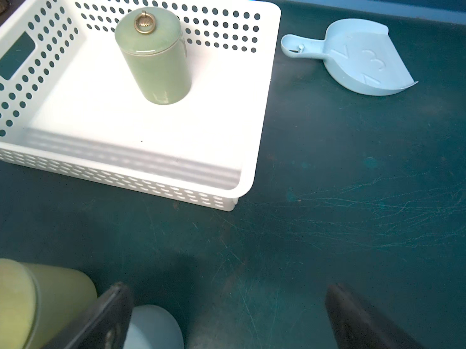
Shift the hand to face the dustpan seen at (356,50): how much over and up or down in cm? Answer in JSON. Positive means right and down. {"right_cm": 21.5, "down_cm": -11.1}
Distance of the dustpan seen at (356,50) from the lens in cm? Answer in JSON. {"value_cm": 35.8}
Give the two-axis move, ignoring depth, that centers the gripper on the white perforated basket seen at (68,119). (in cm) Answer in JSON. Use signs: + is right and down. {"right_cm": -23.6, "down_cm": -2.4}
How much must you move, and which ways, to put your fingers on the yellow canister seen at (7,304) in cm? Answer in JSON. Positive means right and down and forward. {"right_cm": -14.8, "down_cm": 4.2, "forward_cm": 2.8}
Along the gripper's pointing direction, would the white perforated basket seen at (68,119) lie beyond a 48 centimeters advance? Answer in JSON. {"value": false}
